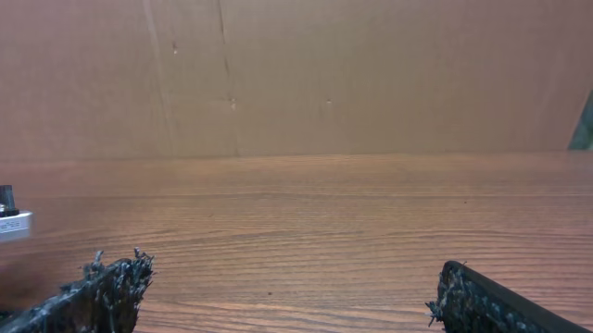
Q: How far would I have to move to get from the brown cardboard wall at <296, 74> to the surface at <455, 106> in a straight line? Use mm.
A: 311 millimeters.
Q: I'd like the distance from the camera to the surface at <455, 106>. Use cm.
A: 57.5 centimeters.
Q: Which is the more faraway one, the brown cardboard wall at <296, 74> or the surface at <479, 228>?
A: The brown cardboard wall at <296, 74>.
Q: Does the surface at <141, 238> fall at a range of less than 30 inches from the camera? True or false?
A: True.
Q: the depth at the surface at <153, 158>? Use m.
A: 0.668 meters.
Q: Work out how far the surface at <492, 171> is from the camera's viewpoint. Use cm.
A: 52.3 centimeters.
